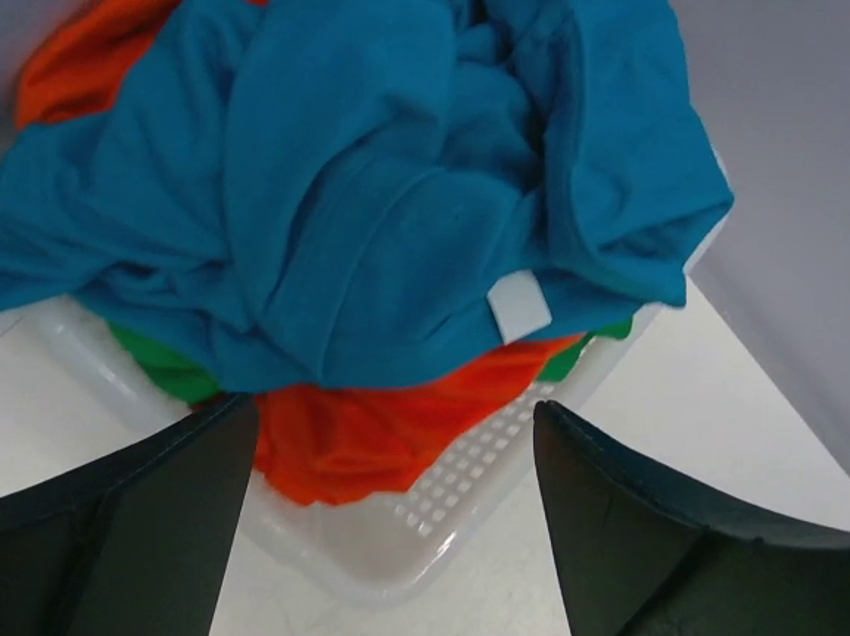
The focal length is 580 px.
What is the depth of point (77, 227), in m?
0.202
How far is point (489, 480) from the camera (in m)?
0.307
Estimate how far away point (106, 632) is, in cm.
7.9
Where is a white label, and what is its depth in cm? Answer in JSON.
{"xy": [519, 308], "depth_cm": 22.0}
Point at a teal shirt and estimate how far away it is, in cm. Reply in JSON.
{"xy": [388, 206], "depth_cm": 18.1}
